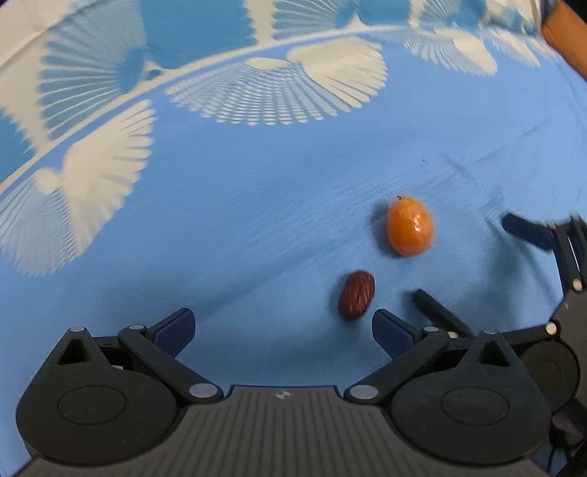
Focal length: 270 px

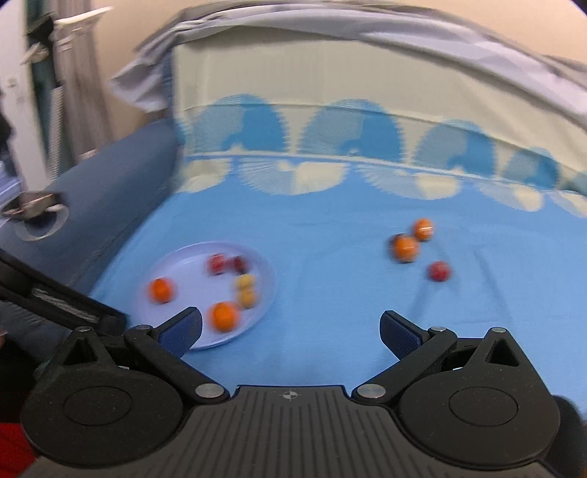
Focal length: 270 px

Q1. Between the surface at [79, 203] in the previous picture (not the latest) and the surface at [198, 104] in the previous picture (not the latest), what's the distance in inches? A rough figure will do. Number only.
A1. 6

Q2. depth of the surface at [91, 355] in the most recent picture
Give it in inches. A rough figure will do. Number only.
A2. 3

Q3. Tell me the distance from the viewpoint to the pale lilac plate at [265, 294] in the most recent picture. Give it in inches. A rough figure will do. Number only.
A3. 14

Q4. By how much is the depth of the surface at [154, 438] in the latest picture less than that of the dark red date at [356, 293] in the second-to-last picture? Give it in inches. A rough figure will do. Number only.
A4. 5

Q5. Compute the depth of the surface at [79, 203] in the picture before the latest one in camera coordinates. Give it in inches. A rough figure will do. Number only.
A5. 8

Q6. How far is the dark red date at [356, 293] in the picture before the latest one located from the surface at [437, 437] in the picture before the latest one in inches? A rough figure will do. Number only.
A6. 5

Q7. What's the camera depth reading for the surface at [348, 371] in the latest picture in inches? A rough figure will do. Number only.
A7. 11

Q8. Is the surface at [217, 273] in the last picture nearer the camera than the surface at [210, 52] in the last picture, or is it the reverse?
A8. surface at [217, 273] in the last picture

